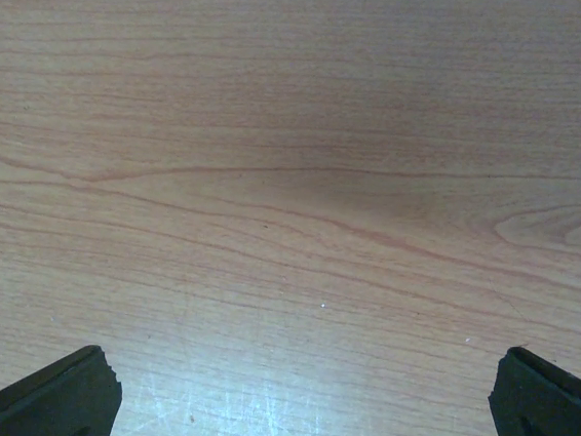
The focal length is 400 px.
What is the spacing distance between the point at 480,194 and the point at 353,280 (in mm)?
60

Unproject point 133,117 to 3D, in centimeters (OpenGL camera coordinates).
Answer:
(-6.6, 4.2, -17.0)

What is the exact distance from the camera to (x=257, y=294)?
167mm

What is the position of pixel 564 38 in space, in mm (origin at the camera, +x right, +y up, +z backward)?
(102, 67, -148)

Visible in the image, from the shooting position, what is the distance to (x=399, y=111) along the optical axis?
15.6 cm

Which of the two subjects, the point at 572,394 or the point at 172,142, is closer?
the point at 572,394

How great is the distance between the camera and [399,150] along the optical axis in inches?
6.18

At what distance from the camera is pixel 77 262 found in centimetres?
17.6

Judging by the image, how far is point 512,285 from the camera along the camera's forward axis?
0.154 meters

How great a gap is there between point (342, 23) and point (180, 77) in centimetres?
6.9

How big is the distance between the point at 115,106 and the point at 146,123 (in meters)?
0.016

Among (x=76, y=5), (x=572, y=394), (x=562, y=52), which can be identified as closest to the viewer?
(x=572, y=394)

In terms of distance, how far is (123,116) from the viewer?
170mm

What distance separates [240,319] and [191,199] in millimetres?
54

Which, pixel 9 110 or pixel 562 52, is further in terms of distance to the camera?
pixel 9 110

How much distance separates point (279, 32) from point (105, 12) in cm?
7.5

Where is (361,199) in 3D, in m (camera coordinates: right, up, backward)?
(0.028, 0.007, -0.160)

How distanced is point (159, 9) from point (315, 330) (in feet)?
0.481

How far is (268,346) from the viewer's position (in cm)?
16.7

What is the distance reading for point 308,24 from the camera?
0.522 feet

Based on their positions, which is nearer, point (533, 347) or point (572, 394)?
point (572, 394)

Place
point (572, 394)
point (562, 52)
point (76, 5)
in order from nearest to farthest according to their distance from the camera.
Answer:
point (572, 394) → point (562, 52) → point (76, 5)

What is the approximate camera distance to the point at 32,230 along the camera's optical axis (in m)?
0.178
